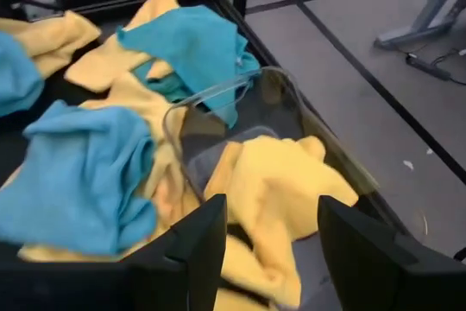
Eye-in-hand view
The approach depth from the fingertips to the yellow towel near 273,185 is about 15.2 centimeters.
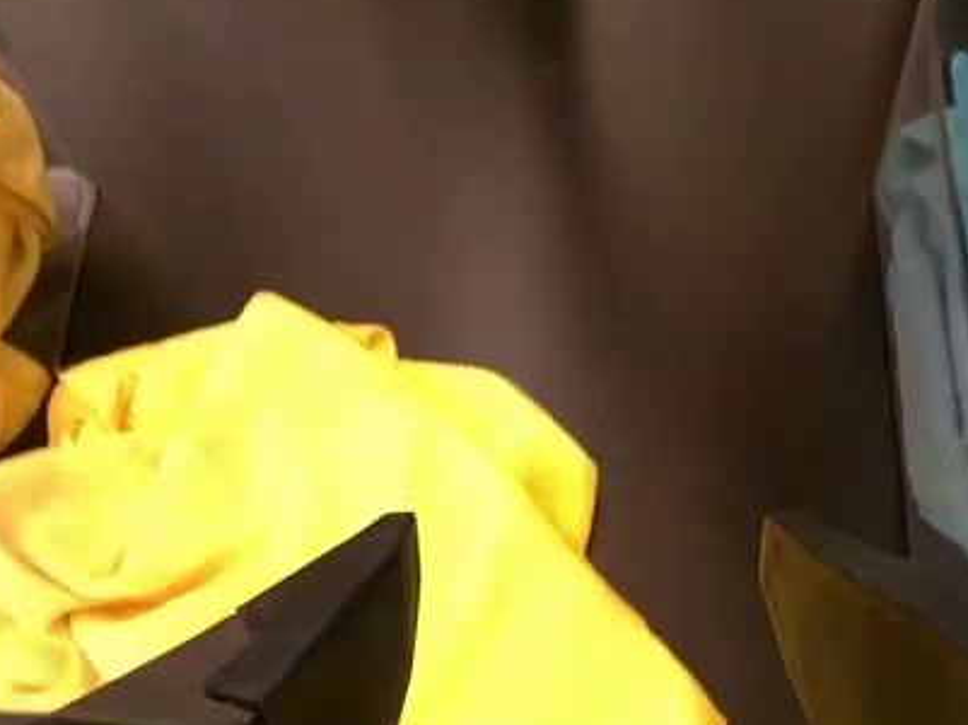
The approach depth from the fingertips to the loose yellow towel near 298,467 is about 13.2 centimeters.
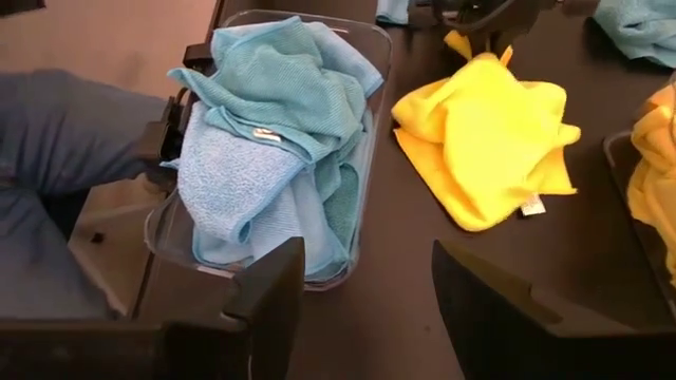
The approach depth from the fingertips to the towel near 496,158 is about 26.0 centimeters.
